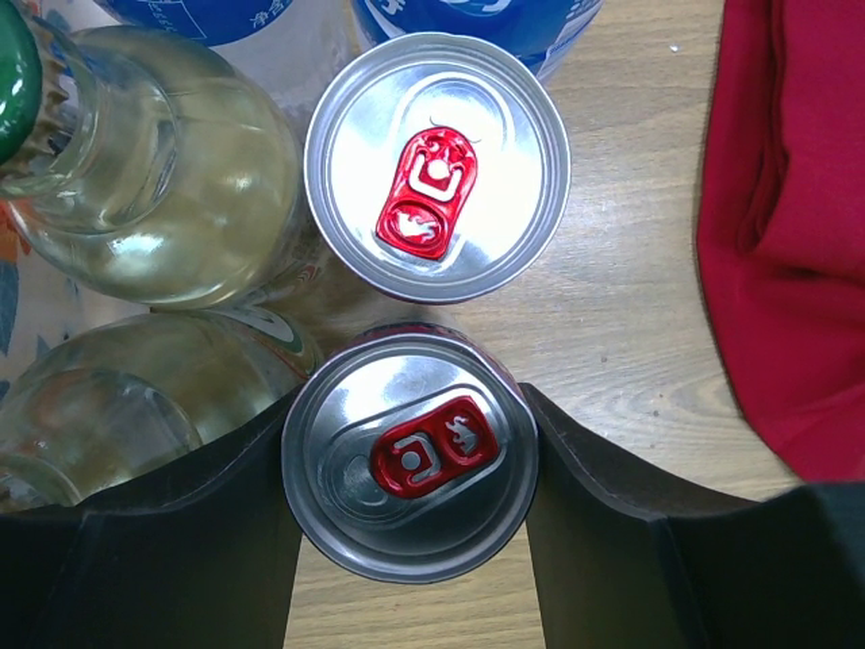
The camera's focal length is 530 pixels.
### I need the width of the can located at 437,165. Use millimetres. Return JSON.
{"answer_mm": 51}

